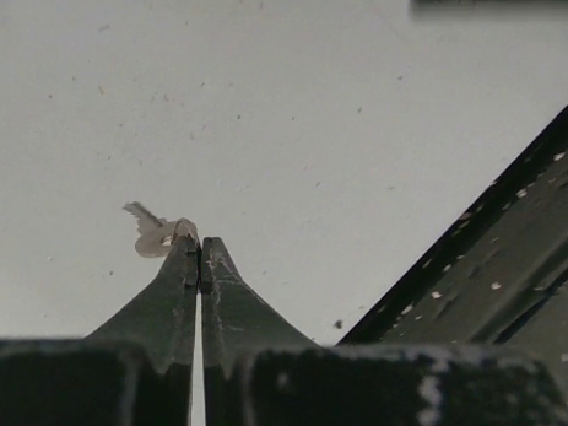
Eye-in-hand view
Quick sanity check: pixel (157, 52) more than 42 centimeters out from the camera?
No.
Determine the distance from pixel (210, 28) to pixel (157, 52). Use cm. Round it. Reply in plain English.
The distance from pixel (210, 28) to pixel (157, 52) is 4 centimeters.
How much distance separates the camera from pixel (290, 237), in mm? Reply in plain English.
Pixel (290, 237) lies at roughly 339 millimeters from the camera.
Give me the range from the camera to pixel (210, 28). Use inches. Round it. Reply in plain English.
Pixel (210, 28) lies at roughly 12 inches from the camera.
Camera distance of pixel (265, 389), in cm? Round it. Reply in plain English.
Relative to the camera, pixel (265, 389) sits at a depth of 3 centimeters.
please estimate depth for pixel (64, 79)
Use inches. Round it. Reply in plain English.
Relative to the camera, pixel (64, 79) sits at a depth of 12 inches.
